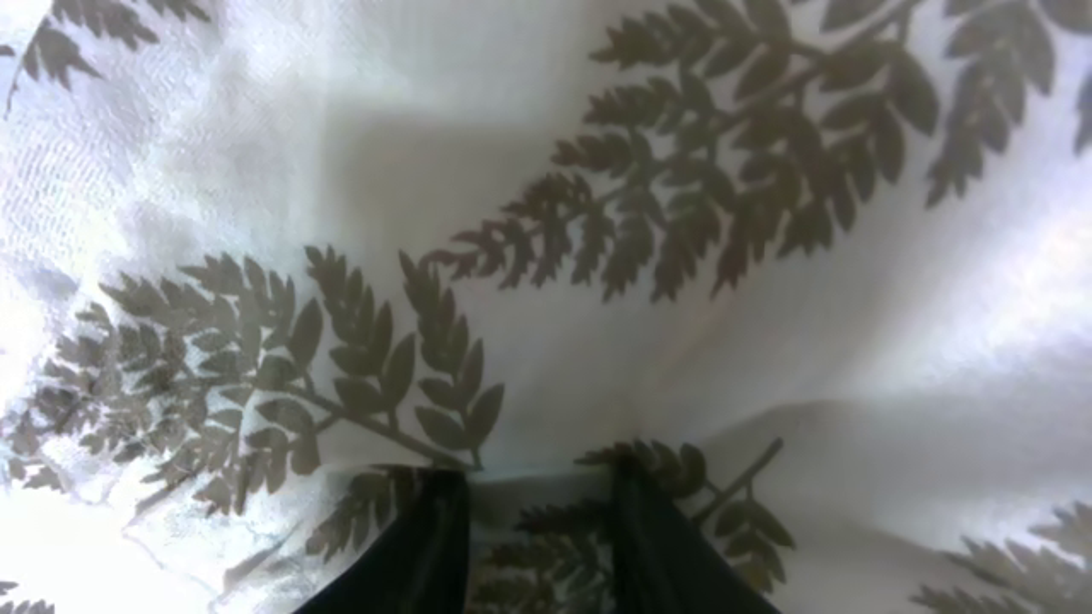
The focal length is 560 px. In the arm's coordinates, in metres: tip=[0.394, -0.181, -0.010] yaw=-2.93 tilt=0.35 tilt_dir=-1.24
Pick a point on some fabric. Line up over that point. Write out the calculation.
Fabric: pixel (505, 239)
Going straight down, the gripper lands at: (539, 508)
Gap right in the image ≈ -0.005 m
Gap up in the image ≈ 0.045 m
Image right, in the arm's axes = (cos(yaw), sin(yaw)) = (cos(-2.93), sin(-2.93)) = (-0.978, -0.210)
Image up, in the arm's axes = (-sin(yaw), cos(yaw)) = (0.210, -0.978)
Move = gap right · image right + gap up · image up = -0.005 · (-0.978, -0.210) + 0.045 · (0.210, -0.978) = (0.014, -0.043) m
Goal = tip + move = (0.394, -0.181) + (0.014, -0.043) = (0.408, -0.224) m
Length of the move = √(0.014² + (-0.043)²) = 0.045 m
Lined up to begin with (within 0.02 m)? 0.045 ≥ 0.02, so no
